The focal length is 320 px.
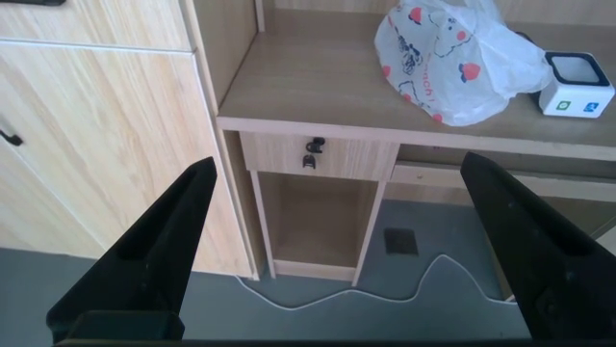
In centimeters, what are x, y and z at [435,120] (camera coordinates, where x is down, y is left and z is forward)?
(-10.6, -21.2, 52.2)

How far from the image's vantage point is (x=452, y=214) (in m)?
1.178

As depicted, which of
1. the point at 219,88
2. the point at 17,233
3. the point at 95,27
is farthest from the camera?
the point at 17,233

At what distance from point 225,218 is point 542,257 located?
708mm

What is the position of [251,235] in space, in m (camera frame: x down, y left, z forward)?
(0.134, 0.148, 0.835)

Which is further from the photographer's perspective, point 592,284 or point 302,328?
point 302,328

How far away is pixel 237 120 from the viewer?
0.524 meters

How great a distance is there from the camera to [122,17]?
416 mm

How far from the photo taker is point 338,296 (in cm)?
100.6

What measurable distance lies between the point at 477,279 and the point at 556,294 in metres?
1.115

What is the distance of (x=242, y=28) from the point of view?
23.99 inches

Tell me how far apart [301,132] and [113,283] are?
46.9cm

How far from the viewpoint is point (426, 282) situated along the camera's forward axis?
102.9cm

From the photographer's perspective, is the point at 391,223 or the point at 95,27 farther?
the point at 391,223

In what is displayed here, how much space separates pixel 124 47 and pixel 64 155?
0.326 m

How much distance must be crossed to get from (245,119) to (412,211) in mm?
853

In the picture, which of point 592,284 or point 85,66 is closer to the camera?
point 592,284

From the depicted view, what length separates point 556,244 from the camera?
8.5 cm

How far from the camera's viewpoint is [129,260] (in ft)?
0.265

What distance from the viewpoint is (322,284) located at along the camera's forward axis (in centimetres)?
102.8

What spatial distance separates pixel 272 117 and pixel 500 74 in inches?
13.21

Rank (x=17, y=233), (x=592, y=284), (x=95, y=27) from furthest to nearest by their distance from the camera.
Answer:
1. (x=17, y=233)
2. (x=95, y=27)
3. (x=592, y=284)

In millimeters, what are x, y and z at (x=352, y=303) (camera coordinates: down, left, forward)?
(369, -141, 994)
